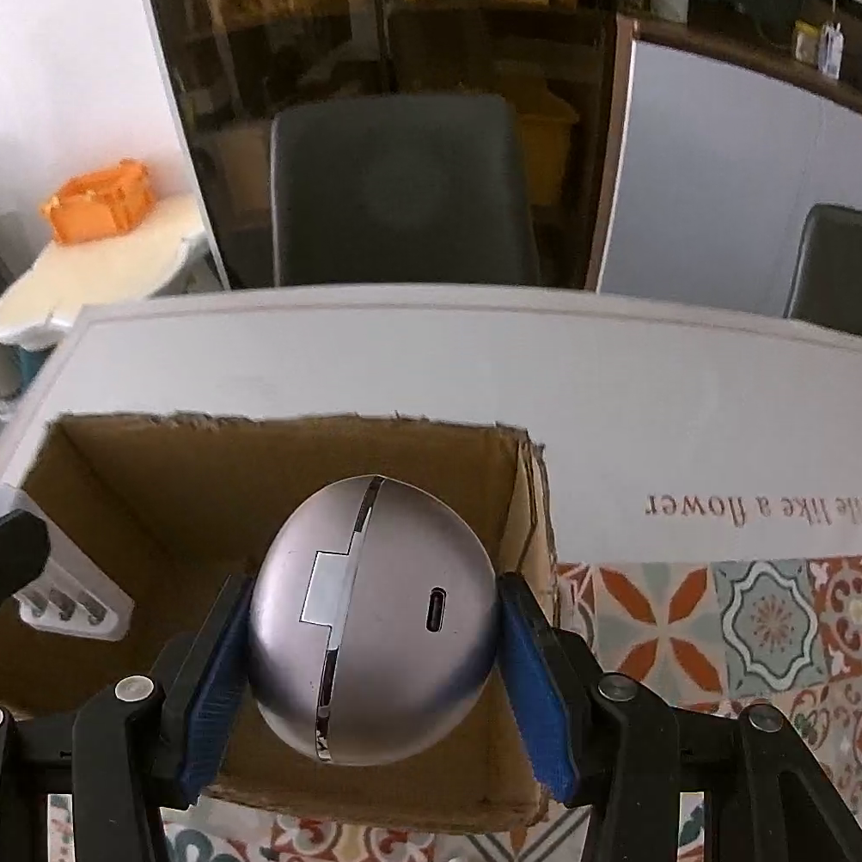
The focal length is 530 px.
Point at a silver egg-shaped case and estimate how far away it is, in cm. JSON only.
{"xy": [372, 626], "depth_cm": 9.3}
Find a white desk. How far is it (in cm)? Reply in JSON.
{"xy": [626, 376], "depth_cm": 42.4}
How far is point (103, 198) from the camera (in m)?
1.14
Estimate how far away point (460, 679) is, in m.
0.10
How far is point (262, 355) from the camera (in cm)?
47.8
